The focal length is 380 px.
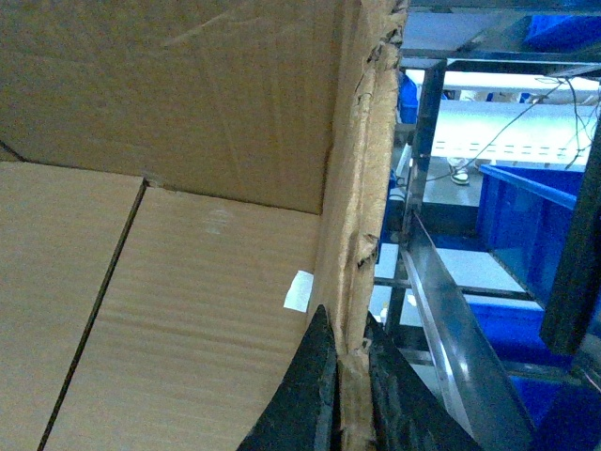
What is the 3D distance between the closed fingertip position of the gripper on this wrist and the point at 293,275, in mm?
177

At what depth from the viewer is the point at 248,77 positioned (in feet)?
0.626

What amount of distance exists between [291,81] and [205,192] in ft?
0.467

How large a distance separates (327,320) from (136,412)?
0.204 m

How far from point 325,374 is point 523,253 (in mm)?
707

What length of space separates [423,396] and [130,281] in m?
0.253

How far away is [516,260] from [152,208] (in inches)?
25.64

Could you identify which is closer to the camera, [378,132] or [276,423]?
[276,423]

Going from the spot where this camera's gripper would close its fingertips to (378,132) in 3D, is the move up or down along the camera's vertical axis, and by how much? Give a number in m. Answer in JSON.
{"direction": "up", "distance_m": 0.048}

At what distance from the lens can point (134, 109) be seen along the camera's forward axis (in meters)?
0.228

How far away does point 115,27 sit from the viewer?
0.584 feet

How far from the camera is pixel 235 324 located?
0.853ft

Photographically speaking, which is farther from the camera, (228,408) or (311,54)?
(228,408)

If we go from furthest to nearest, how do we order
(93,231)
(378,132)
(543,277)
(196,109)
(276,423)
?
(543,277)
(93,231)
(196,109)
(378,132)
(276,423)

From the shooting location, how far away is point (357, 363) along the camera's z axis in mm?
77

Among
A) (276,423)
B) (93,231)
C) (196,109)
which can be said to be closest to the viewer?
(276,423)

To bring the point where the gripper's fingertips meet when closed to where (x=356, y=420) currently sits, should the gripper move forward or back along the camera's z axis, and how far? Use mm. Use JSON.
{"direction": "back", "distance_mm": 26}

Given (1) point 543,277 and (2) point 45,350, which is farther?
(1) point 543,277

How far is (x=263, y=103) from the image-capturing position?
20.4cm

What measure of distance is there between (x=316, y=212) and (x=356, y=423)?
0.225m

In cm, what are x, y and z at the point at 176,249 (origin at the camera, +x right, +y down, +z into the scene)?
(-9.8, 1.2, 28.6)

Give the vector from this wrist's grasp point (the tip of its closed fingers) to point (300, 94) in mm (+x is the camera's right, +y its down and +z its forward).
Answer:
(-11, -94, 92)

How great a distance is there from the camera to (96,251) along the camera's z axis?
28.0cm

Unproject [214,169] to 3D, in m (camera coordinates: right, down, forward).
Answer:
(-0.066, -0.046, 0.272)

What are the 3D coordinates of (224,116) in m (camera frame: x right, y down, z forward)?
(-0.047, -0.068, 0.219)

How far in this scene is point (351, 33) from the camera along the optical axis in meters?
0.152

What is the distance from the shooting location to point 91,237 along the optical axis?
0.285 m
